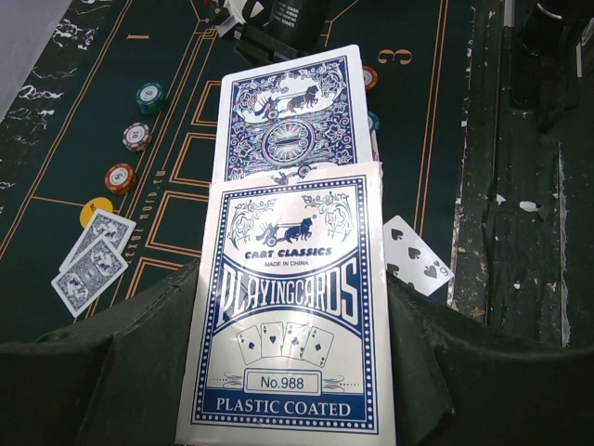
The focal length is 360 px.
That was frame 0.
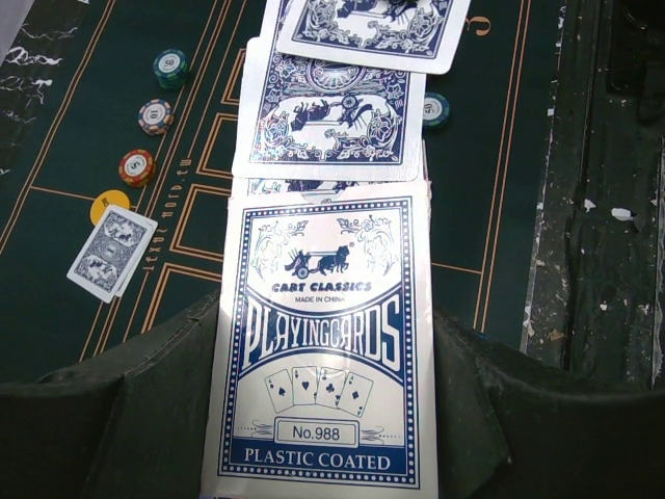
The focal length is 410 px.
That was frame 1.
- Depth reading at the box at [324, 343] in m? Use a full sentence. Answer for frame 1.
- The box at [324, 343] has a depth from the camera of 0.114 m.
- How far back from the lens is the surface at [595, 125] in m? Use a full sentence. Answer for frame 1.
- The distance from the camera to the surface at [595, 125] is 0.404 m.
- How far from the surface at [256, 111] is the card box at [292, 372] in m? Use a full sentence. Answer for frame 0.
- The real-world distance between the card box at [292, 372] and the surface at [256, 111] is approximately 0.104 m.
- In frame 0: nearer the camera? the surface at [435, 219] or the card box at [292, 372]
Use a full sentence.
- Of the surface at [435, 219] and the card box at [292, 372], the one in front from the camera's view is the card box at [292, 372].
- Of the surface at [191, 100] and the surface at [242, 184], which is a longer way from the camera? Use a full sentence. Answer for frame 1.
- Comparing the surface at [191, 100] with the surface at [242, 184], the object at greater depth is the surface at [191, 100].
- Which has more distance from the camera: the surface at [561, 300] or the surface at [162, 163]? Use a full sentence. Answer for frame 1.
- Of the surface at [162, 163] and the surface at [561, 300], the camera is farther from the surface at [162, 163].
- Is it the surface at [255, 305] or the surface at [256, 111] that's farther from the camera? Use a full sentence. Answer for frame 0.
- Of the two, the surface at [255, 305] and the surface at [256, 111], the farther is the surface at [256, 111].
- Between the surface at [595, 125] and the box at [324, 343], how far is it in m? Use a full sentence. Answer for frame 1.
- Going straight from the box at [324, 343] to the surface at [595, 125] covers 0.427 m.
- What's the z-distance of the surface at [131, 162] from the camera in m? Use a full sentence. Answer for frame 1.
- Relative to the camera, the surface at [131, 162] sits at a depth of 0.453 m.
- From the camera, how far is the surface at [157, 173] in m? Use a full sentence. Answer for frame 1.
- The depth of the surface at [157, 173] is 0.460 m.
